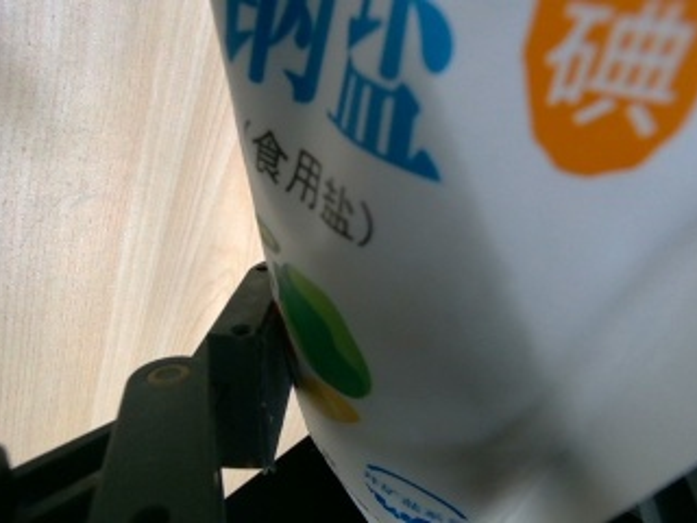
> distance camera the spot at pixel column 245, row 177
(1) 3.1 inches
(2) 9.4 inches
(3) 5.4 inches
2
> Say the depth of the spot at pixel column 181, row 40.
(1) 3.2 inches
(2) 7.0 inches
2
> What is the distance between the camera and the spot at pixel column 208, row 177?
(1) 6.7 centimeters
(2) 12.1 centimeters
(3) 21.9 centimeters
3
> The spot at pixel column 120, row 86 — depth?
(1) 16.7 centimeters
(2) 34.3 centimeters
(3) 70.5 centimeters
1
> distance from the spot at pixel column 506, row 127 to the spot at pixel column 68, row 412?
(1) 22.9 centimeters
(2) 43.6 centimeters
1
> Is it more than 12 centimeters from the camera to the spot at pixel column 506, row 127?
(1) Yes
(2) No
2
